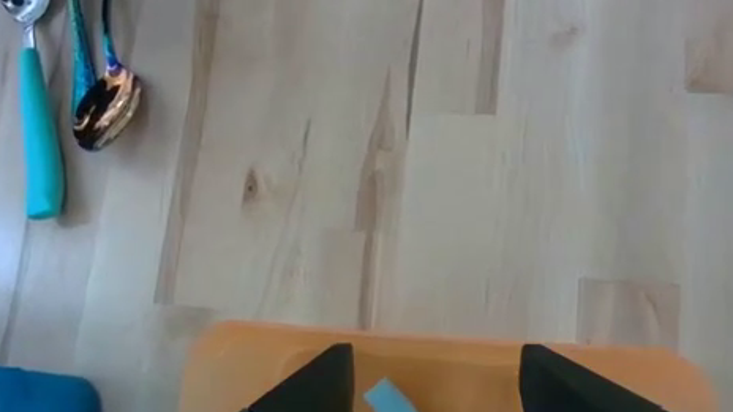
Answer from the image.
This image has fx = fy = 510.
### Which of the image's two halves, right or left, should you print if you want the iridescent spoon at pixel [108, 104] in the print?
left

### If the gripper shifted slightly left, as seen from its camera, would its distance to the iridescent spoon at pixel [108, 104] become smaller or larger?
smaller

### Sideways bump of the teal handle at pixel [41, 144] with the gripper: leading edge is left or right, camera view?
left

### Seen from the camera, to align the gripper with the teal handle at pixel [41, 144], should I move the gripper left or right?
left

